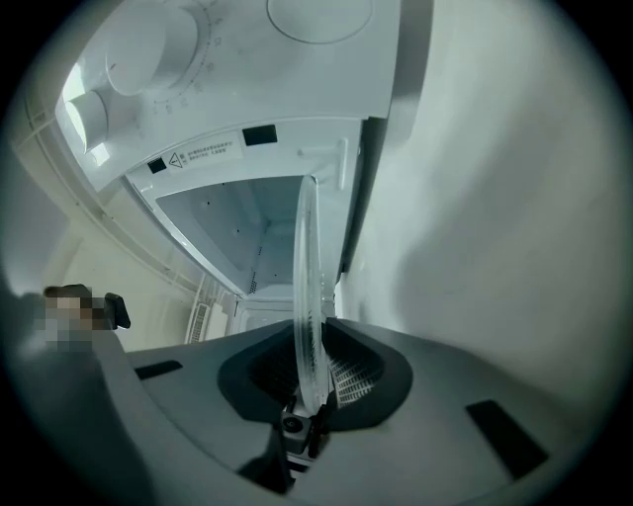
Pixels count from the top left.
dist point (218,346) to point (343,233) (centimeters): 14.3
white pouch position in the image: no white pouch in view
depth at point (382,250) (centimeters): 12.3
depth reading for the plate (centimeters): 9.4
